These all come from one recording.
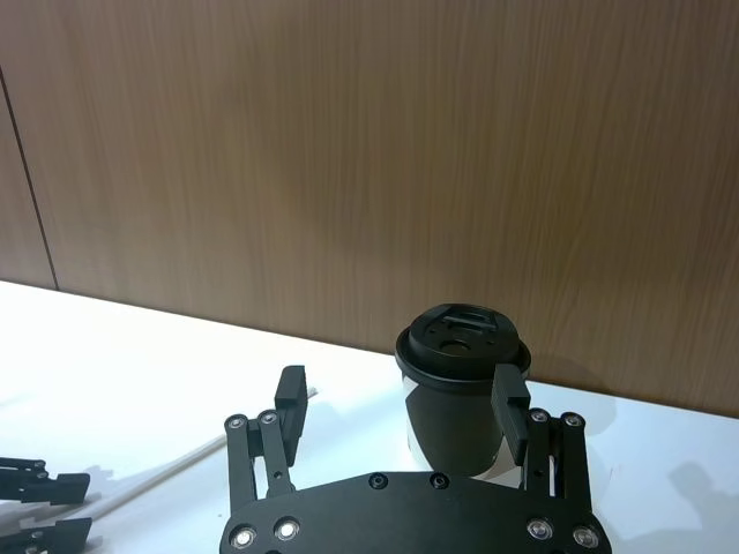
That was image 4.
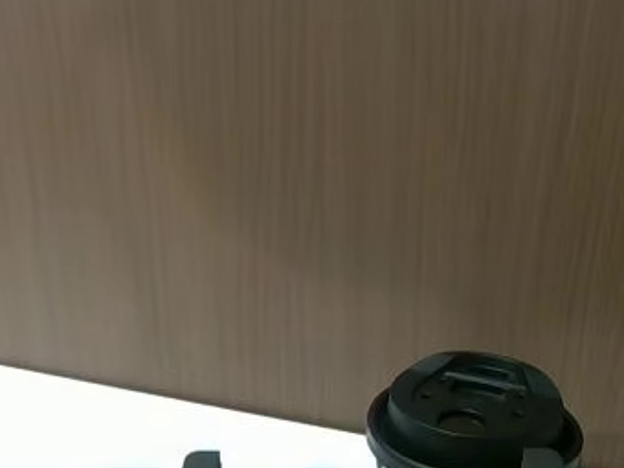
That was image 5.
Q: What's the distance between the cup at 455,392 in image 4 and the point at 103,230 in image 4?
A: 48.4 cm
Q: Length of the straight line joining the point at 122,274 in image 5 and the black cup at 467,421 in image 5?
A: 29.3 cm
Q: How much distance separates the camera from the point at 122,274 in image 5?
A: 49.6 cm
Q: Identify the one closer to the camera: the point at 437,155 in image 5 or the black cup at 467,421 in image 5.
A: the black cup at 467,421 in image 5
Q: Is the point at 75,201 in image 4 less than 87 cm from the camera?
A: yep
